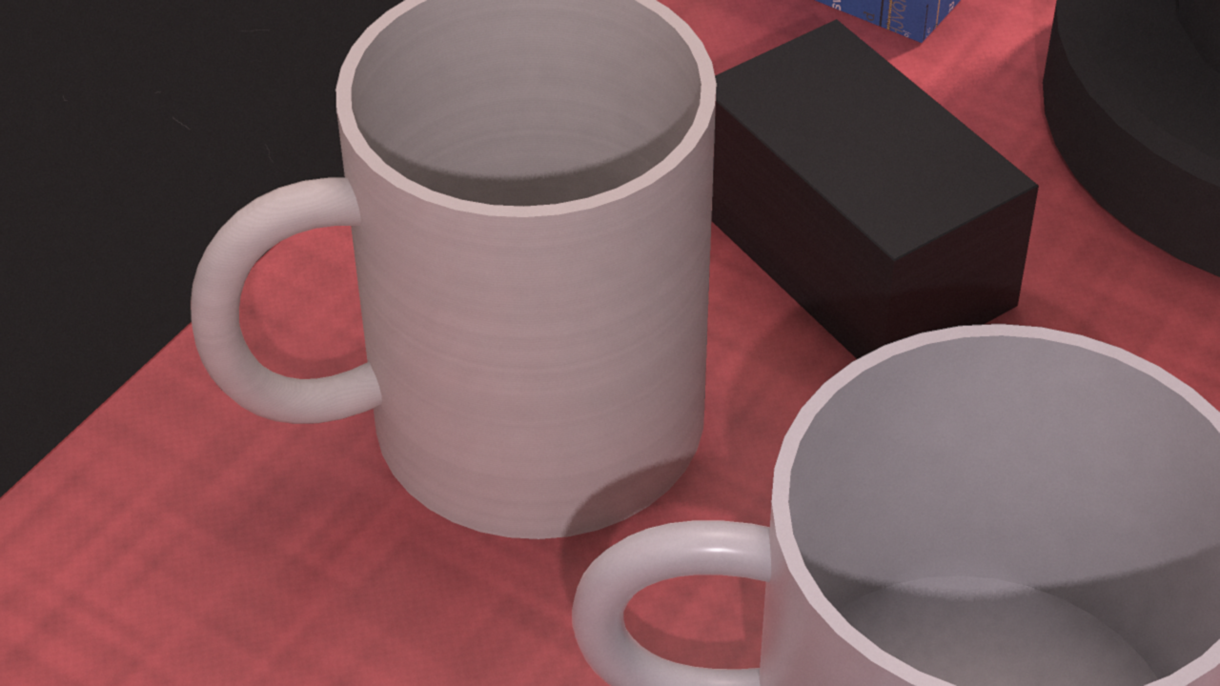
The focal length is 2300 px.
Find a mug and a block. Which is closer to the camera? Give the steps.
Mug: pixel (506, 307), depth ≈ 45.7 cm
Block: pixel (865, 193), depth ≈ 52.7 cm
Comparison: 45.7 < 52.7
Closer: mug
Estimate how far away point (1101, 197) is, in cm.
57.6
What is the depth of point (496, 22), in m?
0.497
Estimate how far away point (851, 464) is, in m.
0.456
